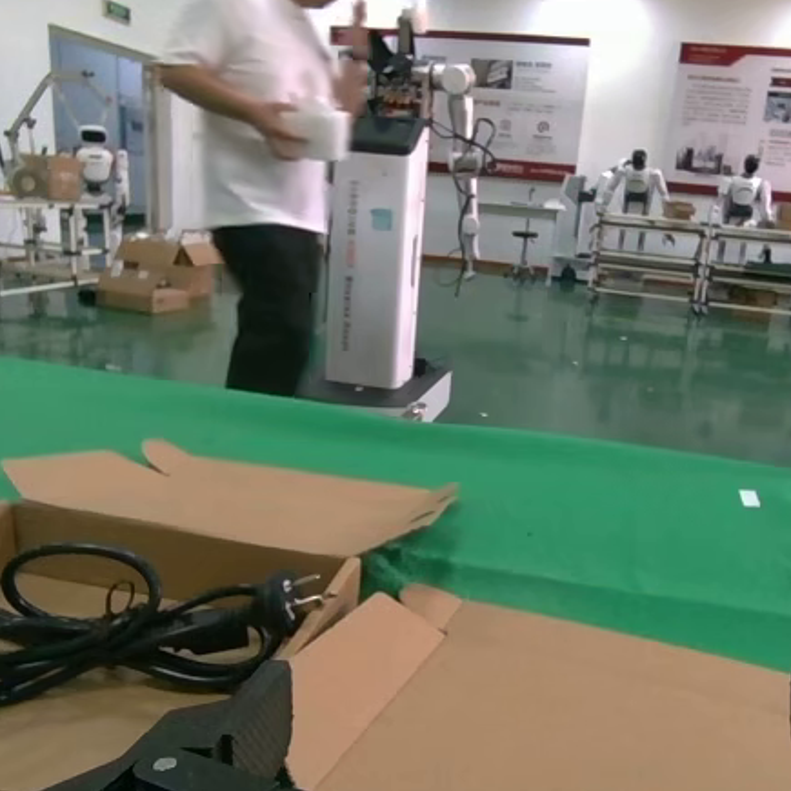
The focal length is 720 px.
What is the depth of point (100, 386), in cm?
86.1
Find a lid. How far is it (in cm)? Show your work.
Location: (304, 511)
Opposite edges: (4, 462), (427, 526)
Span in the image = √((427 - 4)² + (526 - 462)²) = 428 px
True span ≈ 33.7 cm
Depth = focal length × true span / span in the image = 720 × 33.7 / 428 = 56.7 cm
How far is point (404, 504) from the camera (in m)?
0.60
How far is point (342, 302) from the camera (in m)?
2.58
